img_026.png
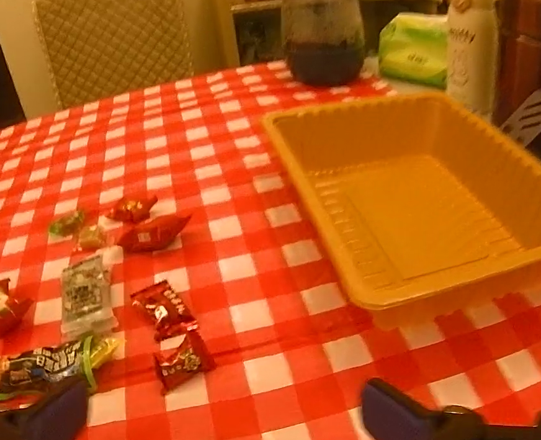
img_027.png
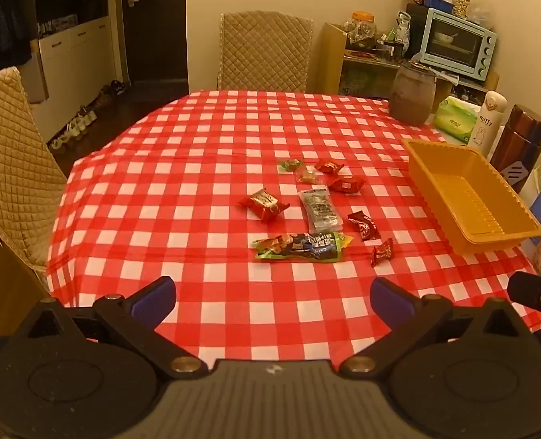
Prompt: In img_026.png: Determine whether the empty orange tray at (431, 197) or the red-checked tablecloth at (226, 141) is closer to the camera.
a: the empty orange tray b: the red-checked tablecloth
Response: a

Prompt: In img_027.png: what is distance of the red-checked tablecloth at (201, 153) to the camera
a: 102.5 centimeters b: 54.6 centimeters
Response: b

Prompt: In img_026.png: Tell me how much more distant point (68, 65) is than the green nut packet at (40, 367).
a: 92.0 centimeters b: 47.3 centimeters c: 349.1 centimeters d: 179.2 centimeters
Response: a

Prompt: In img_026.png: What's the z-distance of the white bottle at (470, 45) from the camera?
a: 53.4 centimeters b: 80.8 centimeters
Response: a

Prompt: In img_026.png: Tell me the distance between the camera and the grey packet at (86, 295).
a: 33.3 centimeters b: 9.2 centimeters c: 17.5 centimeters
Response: a

